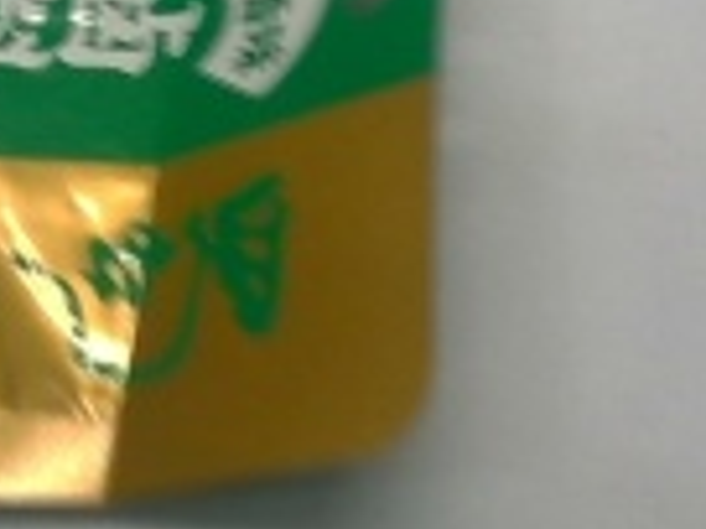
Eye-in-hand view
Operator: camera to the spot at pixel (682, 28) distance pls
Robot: 21 centimeters
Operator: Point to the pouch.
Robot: (33, 158)
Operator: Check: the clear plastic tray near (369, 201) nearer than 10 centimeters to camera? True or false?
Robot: not in the image
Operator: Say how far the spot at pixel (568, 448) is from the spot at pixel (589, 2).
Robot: 9 centimeters
